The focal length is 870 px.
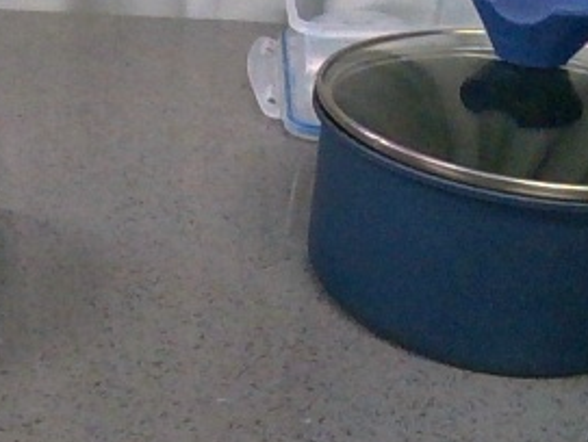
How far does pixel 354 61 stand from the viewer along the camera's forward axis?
1.363 feet

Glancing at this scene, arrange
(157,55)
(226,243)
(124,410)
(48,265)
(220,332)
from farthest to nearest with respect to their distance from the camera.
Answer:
(157,55) → (226,243) → (48,265) → (220,332) → (124,410)

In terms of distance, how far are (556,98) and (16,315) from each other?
24.7cm

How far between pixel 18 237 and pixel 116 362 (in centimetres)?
11.3

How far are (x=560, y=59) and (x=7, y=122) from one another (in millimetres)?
343

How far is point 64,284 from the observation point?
0.393 metres

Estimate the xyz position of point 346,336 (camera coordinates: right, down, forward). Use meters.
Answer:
(0.021, 0.050, 0.382)

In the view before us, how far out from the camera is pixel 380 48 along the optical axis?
0.434 meters

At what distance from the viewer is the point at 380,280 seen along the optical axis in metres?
0.371

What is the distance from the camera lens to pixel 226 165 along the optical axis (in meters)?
0.520

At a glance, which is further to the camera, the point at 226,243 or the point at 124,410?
the point at 226,243

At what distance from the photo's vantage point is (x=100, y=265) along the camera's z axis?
0.411m

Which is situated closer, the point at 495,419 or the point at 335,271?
the point at 495,419

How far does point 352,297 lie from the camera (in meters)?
0.389

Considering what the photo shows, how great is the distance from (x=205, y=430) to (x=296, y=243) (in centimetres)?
14.7

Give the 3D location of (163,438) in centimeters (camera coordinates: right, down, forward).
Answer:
(-4.8, 8.1, 31.6)

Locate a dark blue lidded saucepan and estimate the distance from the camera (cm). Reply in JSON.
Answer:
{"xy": [521, 196], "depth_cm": 32.0}

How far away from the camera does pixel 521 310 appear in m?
0.350
